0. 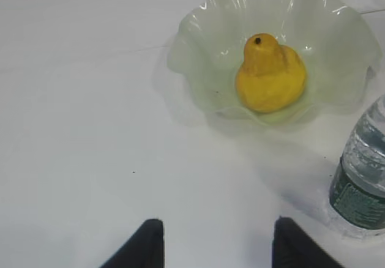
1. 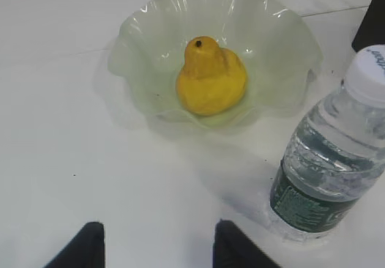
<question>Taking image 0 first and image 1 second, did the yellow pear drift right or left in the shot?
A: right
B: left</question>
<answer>B: left</answer>
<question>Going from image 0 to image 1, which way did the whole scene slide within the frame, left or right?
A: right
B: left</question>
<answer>B: left</answer>
